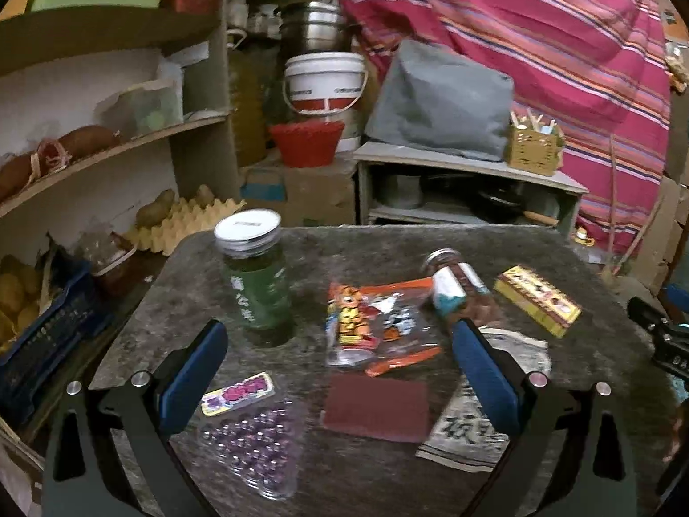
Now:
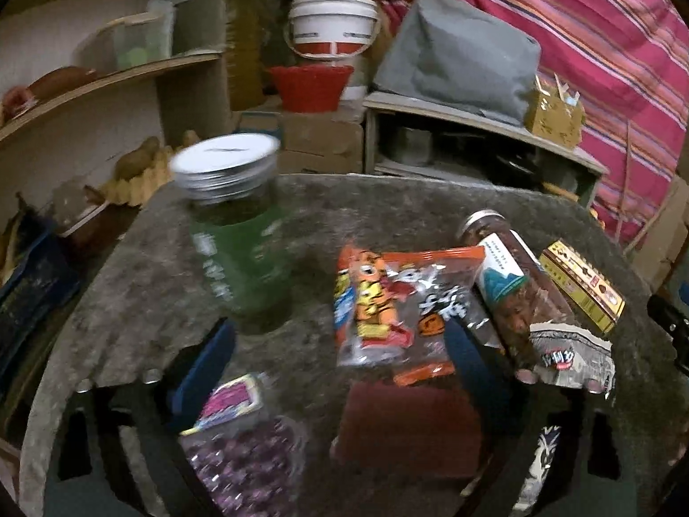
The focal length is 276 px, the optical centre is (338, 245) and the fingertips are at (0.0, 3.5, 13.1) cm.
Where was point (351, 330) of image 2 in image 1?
[335, 341]
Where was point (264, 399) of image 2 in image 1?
[276, 387]
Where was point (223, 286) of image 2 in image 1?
[247, 312]
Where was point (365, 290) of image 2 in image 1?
[346, 313]
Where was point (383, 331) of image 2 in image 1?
[356, 340]
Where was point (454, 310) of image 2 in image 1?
[407, 323]
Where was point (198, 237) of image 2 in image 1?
[233, 278]
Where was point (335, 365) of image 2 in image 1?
[325, 365]
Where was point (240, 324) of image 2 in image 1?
[257, 340]
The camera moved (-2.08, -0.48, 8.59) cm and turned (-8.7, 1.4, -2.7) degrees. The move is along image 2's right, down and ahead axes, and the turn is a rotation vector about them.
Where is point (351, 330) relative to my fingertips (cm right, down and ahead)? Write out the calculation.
Same point in image 1: (335, 341)
Lens distortion: small
Without the rotation = (335, 341) rotated by (8.7, -1.4, 2.7) degrees = (325, 296)
Parallax in y = 296 - 330 = -34 px
Pixels from centre = 296 - 245 = 51 px
Depth = (focal length * move down - pixels from centre * move ahead) / parallax = (276 * (-0.48) - 51 * 8.59) / (-34) = (-132.48 - 438.09) / (-34) = -570.57 / (-34) = 16.8 cm
Right of the camera ~ 0.8 cm
Down from the camera ~ 5.4 cm
Offset = (right, down, depth) - fingertips = (0.8, 5.4, 16.8) - (0.0, 3.5, 13.1) = (0.8, 1.9, 3.7) cm
Between the fingers? no
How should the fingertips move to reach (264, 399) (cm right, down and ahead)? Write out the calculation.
Same point in image 1: (276, 387)
Lens distortion: significant, but it mostly cancels in the depth
Without the rotation = (276, 387) rotated by (8.7, -1.4, 2.7) degrees = (268, 335)
Parallax in y = 335 - 399 = -64 px
Pixels from centre = 335 - 245 = 90 px
Depth = (focal length * move down - pixels from centre * move ahead) / parallax = (276 * (-0.48) - 90 * 8.59) / (-64) = (-132.48 - 773.1) / (-64) = -905.58 / (-64) = 14.1 cm
Right of the camera ~ -4.4 cm
Down from the camera ~ 9.1 cm
Offset = (right, down, depth) - fingertips = (-4.4, 9.1, 14.1) - (0.0, 3.5, 13.1) = (-4.4, 5.6, 1.0) cm
Between the fingers? no
